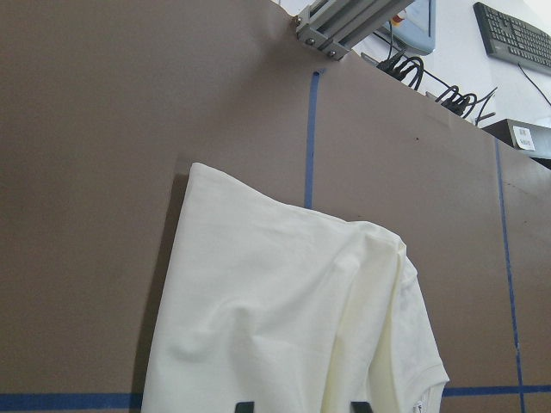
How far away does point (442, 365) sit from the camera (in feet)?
1.57

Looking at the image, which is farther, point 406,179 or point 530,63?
point 530,63

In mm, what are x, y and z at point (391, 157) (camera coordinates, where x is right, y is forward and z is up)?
(147, 510, 65)

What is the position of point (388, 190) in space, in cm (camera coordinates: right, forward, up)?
(13.9, 49.4, 2.3)

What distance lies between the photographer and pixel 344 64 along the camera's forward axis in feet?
1.63

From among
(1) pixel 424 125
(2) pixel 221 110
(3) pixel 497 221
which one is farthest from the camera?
(3) pixel 497 221

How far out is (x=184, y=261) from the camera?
32.3 centimetres

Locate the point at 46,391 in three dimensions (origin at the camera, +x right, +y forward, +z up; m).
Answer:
(-0.145, 0.252, -0.116)

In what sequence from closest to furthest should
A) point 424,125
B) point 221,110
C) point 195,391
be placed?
point 195,391 → point 221,110 → point 424,125

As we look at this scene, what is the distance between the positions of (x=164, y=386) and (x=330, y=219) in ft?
0.74

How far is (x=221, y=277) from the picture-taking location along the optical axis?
33.8 cm

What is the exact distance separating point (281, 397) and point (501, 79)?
0.99 m

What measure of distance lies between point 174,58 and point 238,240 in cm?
17.5

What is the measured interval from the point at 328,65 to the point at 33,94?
318 millimetres

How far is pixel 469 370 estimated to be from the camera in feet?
1.66

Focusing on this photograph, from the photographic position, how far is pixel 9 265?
0.26 meters

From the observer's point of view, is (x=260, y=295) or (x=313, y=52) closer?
(x=260, y=295)

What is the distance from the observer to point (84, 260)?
0.28m

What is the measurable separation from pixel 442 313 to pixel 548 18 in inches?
53.56

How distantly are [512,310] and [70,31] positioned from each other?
658mm

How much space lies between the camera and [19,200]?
0.27 meters

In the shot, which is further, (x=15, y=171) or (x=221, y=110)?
(x=221, y=110)

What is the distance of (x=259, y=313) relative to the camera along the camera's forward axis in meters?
0.35
